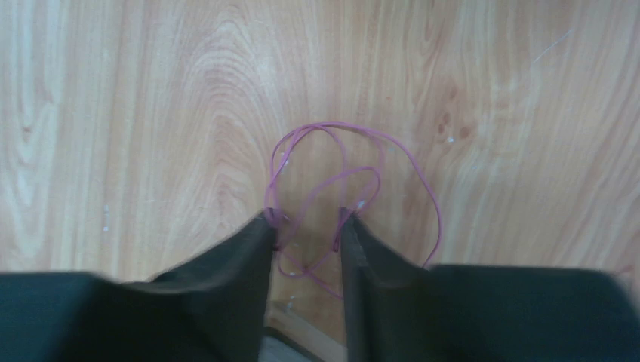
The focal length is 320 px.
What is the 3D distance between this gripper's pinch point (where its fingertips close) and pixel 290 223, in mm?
8

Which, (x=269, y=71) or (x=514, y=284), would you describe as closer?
(x=514, y=284)

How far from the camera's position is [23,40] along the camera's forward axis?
0.14 meters

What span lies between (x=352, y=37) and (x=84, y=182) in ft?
0.46

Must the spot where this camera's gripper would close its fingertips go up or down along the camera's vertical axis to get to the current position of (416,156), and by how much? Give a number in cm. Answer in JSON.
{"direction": "up", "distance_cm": 2.8}

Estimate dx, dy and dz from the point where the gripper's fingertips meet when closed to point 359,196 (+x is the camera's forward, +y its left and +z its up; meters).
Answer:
(0.003, -0.026, 0.010)

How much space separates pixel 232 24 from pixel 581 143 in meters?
0.17

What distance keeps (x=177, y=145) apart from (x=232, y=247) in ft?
0.24

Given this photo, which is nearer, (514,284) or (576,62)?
(514,284)

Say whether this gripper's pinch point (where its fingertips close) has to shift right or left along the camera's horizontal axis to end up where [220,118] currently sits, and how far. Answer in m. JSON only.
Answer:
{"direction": "left", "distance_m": 0.037}

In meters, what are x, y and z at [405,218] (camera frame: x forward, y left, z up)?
(0.154, -0.042, -0.019)

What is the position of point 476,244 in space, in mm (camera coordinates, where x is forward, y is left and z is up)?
(156, -78, -32)

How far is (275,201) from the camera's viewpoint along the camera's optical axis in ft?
0.50

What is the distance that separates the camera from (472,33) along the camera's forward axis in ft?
0.47

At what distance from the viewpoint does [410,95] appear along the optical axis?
147 mm

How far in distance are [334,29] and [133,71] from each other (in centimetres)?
9.2

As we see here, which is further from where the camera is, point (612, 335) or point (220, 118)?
point (220, 118)

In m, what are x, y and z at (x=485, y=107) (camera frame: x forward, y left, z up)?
(0.148, -0.078, 0.033)

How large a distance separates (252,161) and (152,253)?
0.216ft

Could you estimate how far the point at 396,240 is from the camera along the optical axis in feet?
0.51

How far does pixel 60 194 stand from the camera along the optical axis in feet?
0.49

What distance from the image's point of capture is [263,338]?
124 mm

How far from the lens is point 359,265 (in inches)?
3.27

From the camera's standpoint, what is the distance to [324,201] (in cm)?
15.2

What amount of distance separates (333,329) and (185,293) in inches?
4.90
